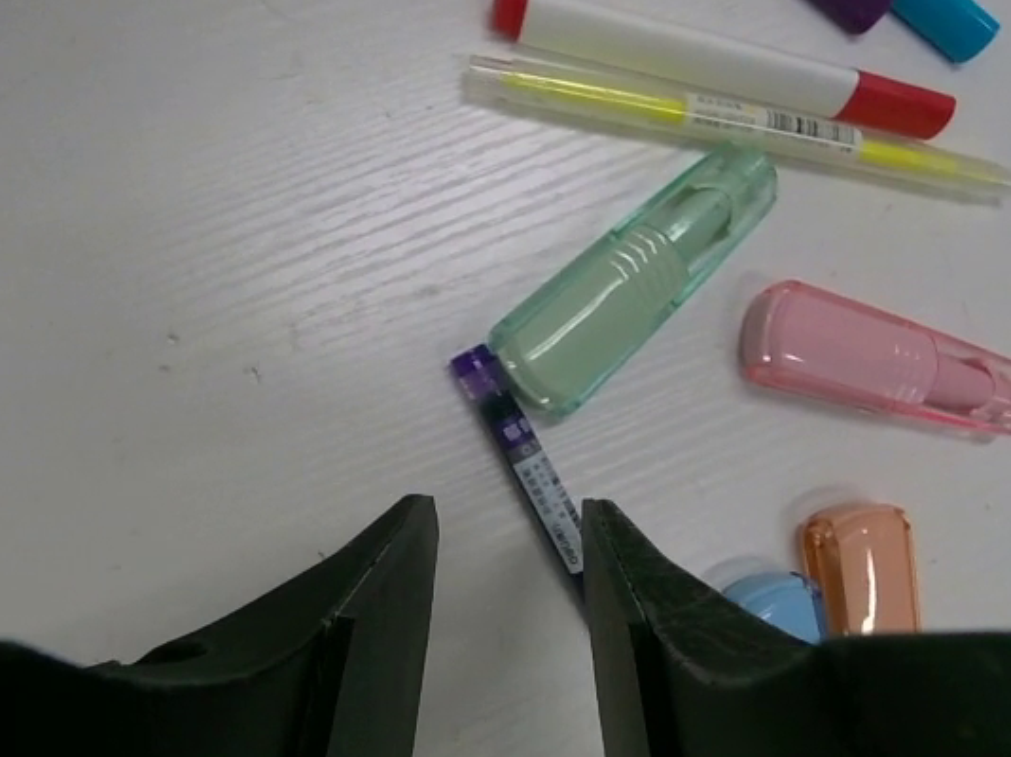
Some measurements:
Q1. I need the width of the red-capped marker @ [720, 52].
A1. 0.014 m

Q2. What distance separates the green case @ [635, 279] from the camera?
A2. 0.174 m

